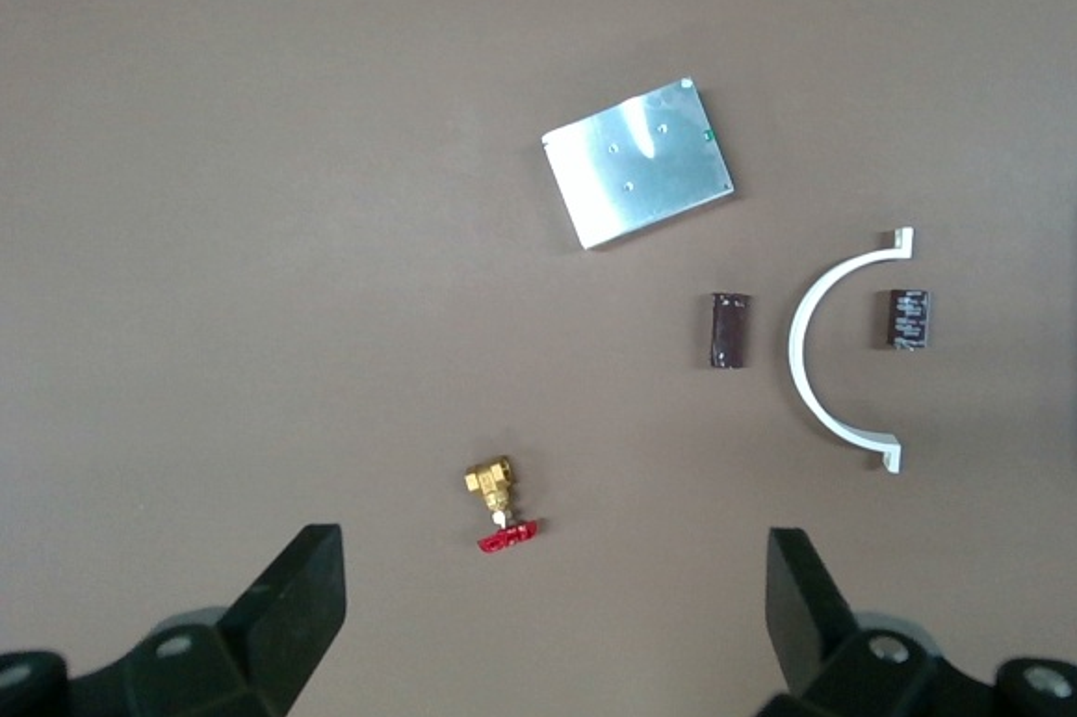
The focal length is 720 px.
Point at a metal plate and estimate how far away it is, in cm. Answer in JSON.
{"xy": [637, 162], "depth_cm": 58.3}
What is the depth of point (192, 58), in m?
0.654
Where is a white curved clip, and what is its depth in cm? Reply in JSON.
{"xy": [873, 441], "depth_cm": 58.5}
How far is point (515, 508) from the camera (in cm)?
64.0
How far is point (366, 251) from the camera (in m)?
0.645
